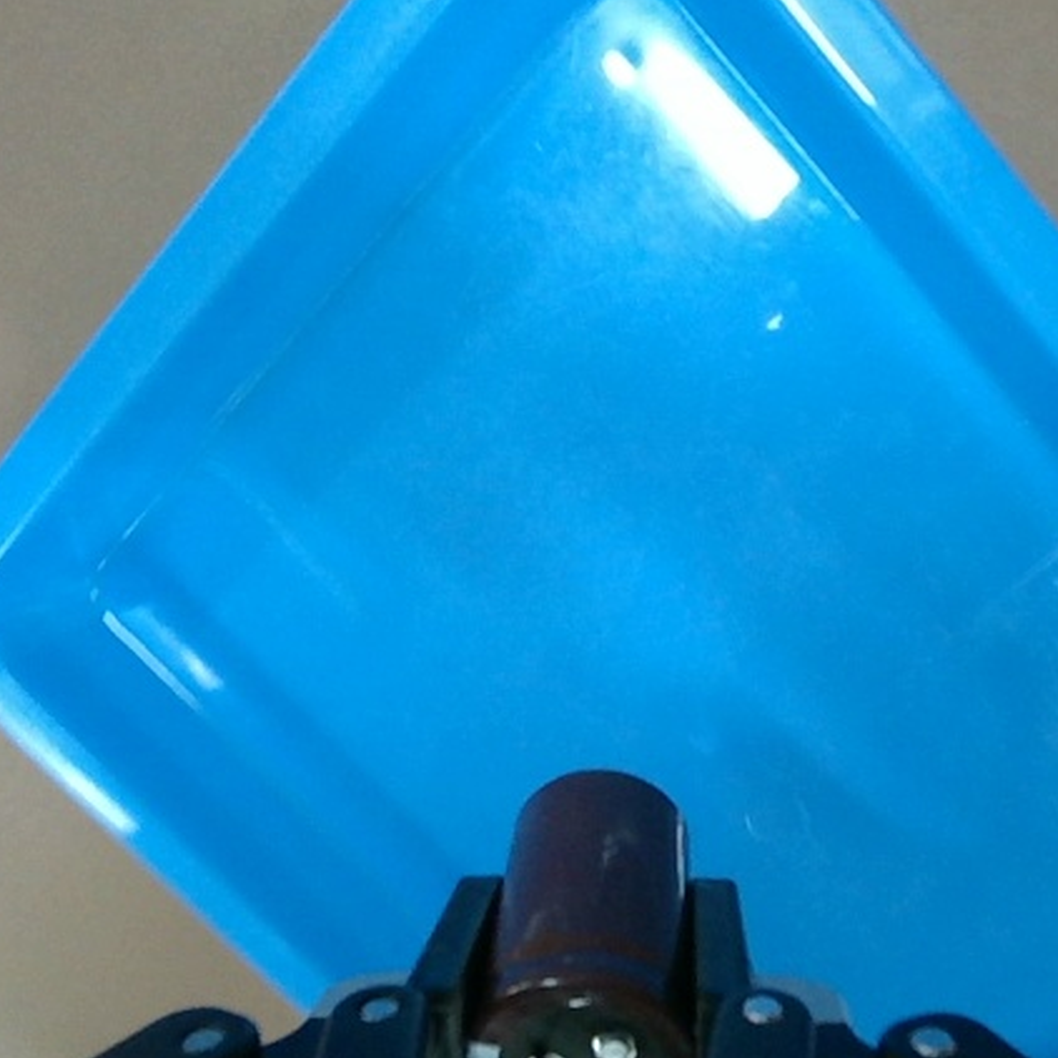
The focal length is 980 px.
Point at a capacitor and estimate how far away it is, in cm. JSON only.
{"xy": [592, 893], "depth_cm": 13.2}
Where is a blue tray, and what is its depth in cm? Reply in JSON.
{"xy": [723, 495], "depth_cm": 22.9}
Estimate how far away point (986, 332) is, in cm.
19.7
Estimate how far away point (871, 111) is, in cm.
17.3
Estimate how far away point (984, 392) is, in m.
0.213
